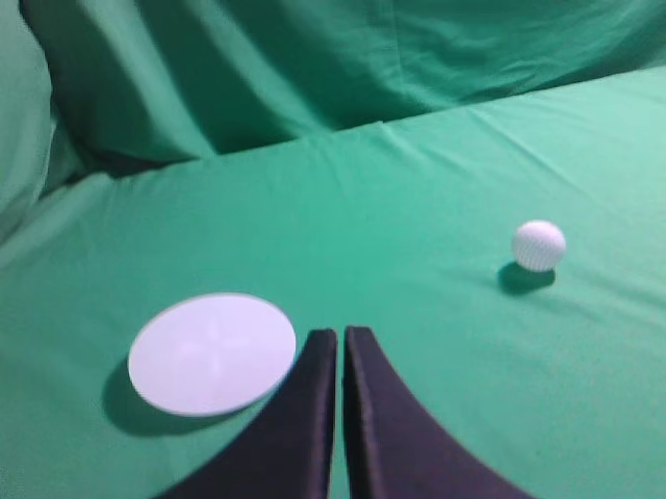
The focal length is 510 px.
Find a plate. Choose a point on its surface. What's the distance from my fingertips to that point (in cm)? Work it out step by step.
Where the fingertips would meet: pixel (342, 367), depth: about 12.0 cm
Plate: pixel (212, 352), depth: about 37.3 cm
Forward = object depth - fingertip depth = 37.3 - 12.0 = 25.3 cm
Right of the fingertips: about -9.0 cm
Down from the fingertips: about 5.6 cm
Distance = sqrt(forward^2 + right^2 + down^2) = sqrt(25.3^2 + (-9.0)^2 + 5.6^2) = 27.4 cm
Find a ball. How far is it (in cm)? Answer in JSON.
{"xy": [540, 245], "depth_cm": 39.3}
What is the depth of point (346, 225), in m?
0.52
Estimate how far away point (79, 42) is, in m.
0.61
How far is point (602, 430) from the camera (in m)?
0.29
